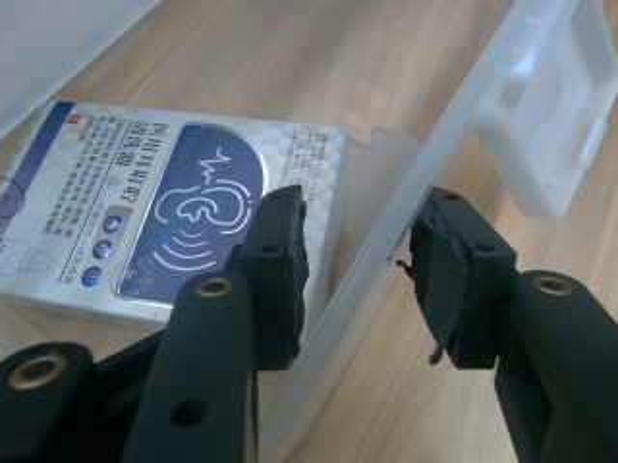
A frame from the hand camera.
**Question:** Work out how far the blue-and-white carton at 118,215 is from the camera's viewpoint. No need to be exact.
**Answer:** ~16cm

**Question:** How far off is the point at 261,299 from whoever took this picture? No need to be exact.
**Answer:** ~8cm

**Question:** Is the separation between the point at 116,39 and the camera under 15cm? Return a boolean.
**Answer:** False

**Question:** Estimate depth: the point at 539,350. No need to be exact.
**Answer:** ~6cm

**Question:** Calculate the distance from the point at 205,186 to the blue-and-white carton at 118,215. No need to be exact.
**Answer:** ~3cm

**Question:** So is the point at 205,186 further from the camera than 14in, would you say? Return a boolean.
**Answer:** False

